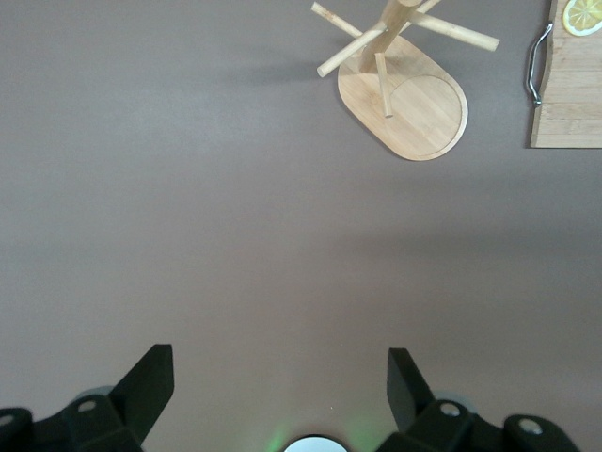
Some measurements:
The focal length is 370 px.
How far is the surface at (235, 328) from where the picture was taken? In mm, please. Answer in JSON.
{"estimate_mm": 665}
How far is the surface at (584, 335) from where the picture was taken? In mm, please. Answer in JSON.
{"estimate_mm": 644}
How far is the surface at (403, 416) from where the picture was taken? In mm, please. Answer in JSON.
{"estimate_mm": 125}
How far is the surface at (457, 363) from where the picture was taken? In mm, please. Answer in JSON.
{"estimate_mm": 665}
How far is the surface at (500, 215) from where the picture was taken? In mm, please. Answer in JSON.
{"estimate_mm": 599}
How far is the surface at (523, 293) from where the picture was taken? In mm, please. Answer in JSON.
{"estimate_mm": 629}
